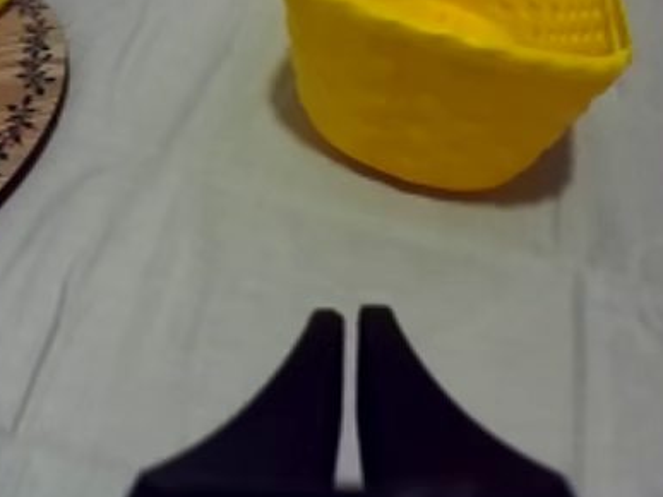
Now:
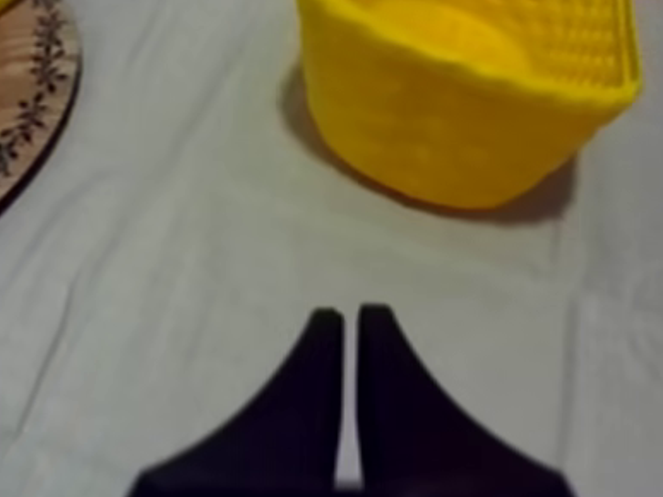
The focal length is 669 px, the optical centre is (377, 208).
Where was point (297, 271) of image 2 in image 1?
[294, 259]
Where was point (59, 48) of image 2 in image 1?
[46, 53]
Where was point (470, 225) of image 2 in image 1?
[468, 207]
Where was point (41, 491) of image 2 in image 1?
[39, 490]
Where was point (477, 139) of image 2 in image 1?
[469, 114]
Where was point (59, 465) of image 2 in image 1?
[56, 463]
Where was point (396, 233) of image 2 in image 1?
[394, 218]
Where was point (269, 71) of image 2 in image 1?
[258, 66]
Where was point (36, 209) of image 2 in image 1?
[28, 209]
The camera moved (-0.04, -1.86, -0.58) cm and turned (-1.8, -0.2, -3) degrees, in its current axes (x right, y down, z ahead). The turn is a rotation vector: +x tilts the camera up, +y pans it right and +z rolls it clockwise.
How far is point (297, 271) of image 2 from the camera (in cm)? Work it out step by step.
In image 1: (294, 259)
Lens distortion: small
Without the rotation = (294, 259) rotated by (1.8, 0.2, 3) degrees = (295, 234)
Disparity in y = 234 − 271 = -37 px
Pixels from centre = 234 − 208 = 26 px
Depth = (focal length × move down − pixels from centre × move ahead) / disparity = (669 × (-1.86) − 26 × (-0.58)) / (-37) = (-1244.34 − (-15.08)) / (-37) = -1229.26 / (-37) = 33.2 cm
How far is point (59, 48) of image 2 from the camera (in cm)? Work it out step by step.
In image 1: (46, 53)
Lens distortion: too large to triangulate
Estimated depth ≈ 36.3 cm
